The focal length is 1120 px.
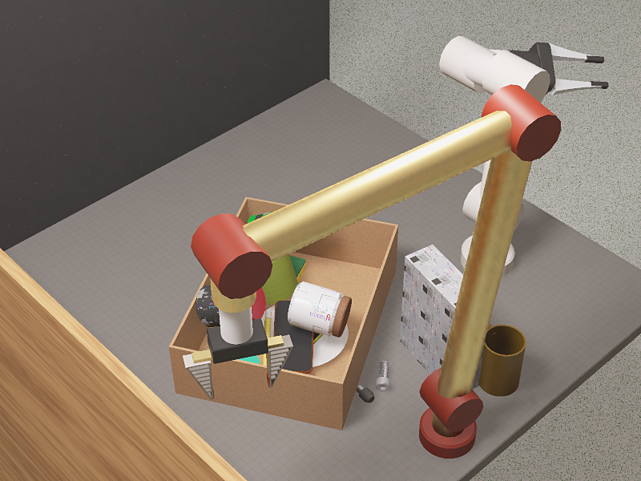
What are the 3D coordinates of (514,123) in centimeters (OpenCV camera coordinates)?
(24.8, -15.0, 144.1)

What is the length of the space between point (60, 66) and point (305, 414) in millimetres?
792

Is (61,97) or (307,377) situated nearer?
(307,377)

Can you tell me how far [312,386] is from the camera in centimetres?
183.4

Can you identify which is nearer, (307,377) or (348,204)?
(348,204)

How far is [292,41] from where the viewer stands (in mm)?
2504

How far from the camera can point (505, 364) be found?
1.885 m

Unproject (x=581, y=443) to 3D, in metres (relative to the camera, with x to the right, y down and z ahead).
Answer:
(0.682, 0.531, 2.938)

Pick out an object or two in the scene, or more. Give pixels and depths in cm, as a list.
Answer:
- mug [501, 367]: 189.1 cm
- jar [319, 309]: 193.9 cm

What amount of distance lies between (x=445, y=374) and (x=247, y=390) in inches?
13.68

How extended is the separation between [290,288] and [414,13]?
2.692 metres

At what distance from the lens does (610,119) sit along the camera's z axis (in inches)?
156.82

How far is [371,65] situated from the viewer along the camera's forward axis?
4241 millimetres

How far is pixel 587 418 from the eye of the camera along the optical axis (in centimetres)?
299.8

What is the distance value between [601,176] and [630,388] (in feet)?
3.007

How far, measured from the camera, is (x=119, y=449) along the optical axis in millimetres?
1672

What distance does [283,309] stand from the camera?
2025mm

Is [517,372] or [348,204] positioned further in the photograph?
[517,372]
